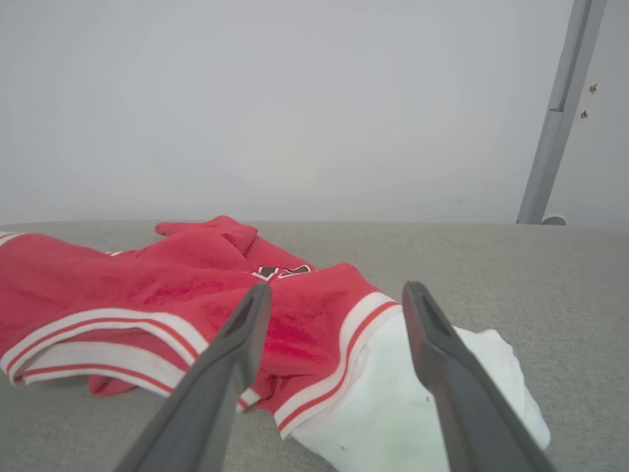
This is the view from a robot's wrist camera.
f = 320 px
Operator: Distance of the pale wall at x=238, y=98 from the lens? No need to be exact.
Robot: ~54 cm
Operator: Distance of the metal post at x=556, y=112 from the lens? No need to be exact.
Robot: ~50 cm
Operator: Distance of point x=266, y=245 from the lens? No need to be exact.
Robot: ~37 cm
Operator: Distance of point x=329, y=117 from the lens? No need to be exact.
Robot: ~53 cm
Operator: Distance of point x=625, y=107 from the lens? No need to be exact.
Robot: ~48 cm
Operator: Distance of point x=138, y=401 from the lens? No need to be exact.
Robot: ~23 cm
